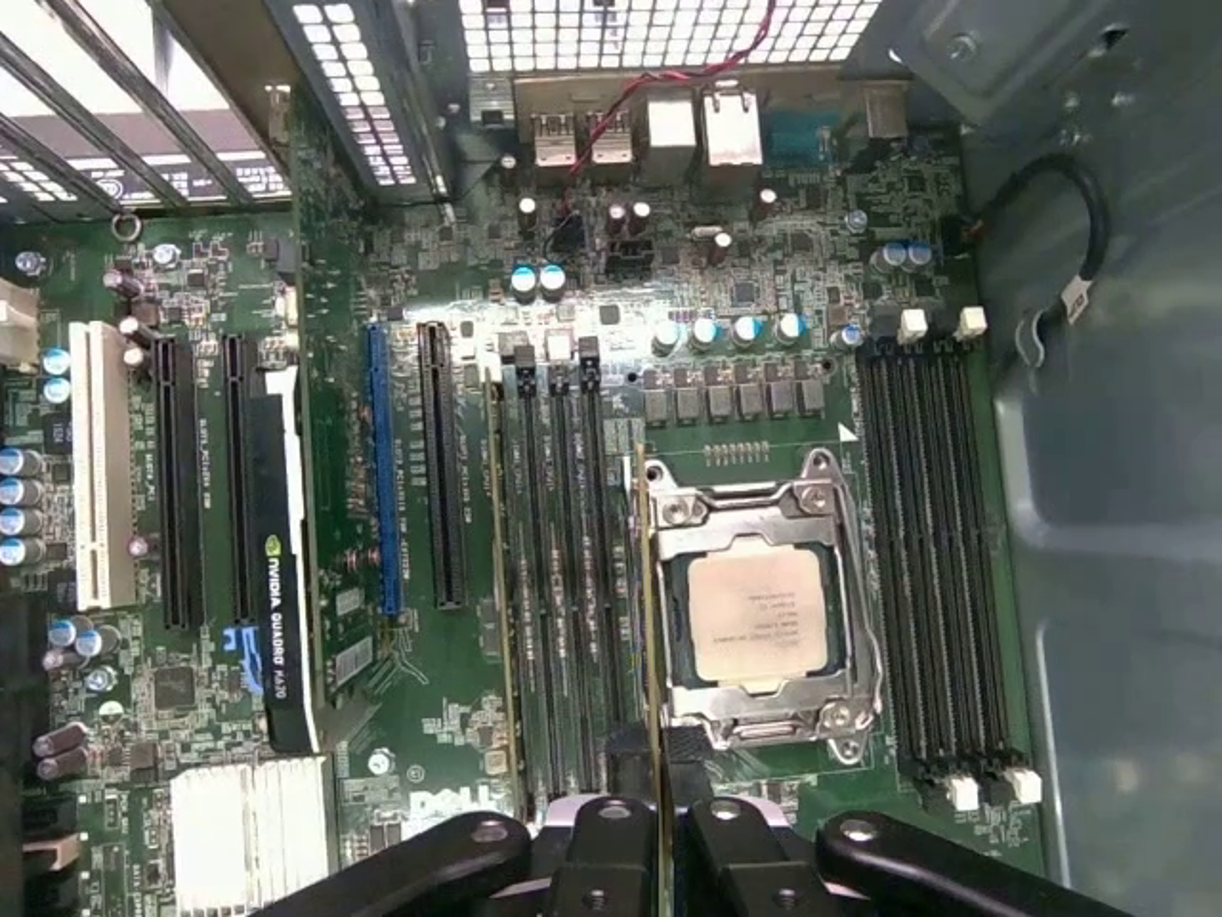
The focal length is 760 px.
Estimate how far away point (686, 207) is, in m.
0.256
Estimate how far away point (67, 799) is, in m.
0.224
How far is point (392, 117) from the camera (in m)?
0.199
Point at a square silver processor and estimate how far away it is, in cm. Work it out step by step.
Pixel: (749, 539)
Edge pixels: (757, 484), (777, 741)
Size in the image = √((777 - 757)² + (741 - 484)²) = 258 px
Physical size ≈ 8.2 cm
Depth = focal length · physical size / size in the image = 760 · 8.2 / 258 = 24.2 cm
